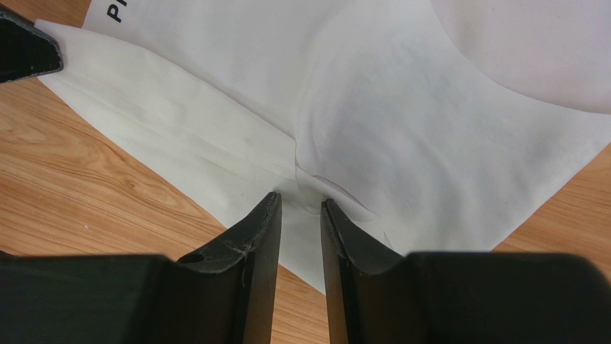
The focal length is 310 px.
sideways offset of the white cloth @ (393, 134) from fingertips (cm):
right 4.3
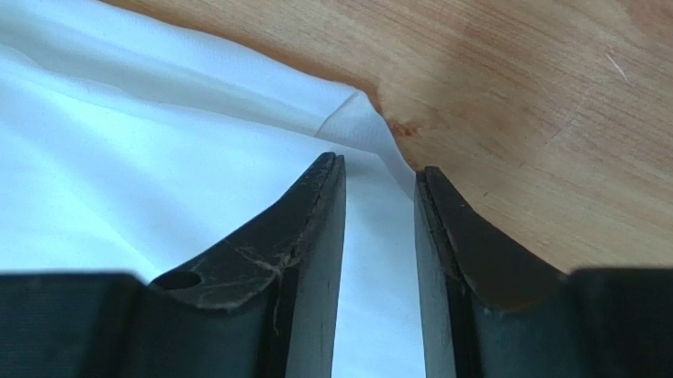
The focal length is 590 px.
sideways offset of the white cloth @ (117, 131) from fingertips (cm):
left 7.2
